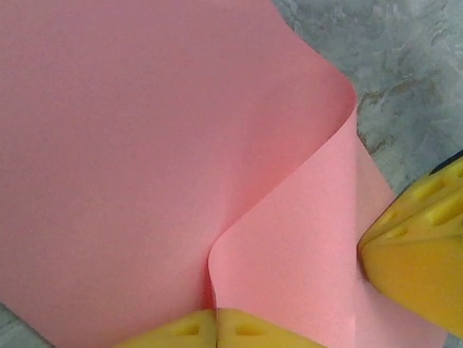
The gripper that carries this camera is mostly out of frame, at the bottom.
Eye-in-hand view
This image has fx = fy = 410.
Determine the axial distance between the fingertips and the pink sheet located at <99, 113>.
=> 1.3cm.
Which direction, up or down in its own view, must the hand go to point right at the pink sheet located at <99, 113>?
=> Up.
